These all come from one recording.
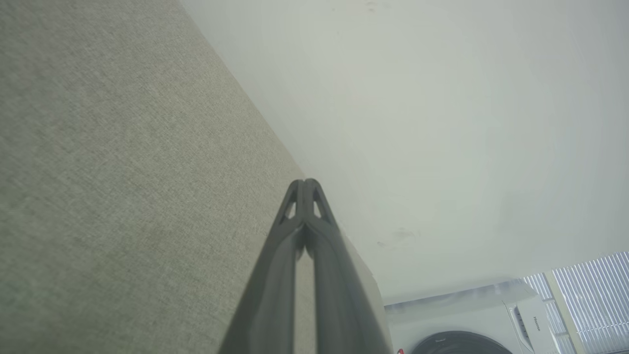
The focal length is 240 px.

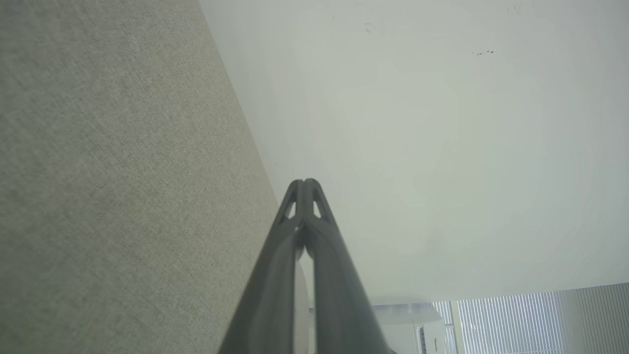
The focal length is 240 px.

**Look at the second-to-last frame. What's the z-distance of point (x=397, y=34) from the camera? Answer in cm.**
50.1

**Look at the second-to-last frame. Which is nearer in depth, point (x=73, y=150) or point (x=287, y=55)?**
point (x=73, y=150)

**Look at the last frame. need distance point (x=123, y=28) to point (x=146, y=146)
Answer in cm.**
7.3

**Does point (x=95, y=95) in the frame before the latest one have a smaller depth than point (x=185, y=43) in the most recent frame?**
yes

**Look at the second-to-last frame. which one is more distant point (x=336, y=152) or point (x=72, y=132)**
point (x=336, y=152)

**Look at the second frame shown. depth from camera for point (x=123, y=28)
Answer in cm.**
14.0

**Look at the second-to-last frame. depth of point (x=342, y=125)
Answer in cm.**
61.9

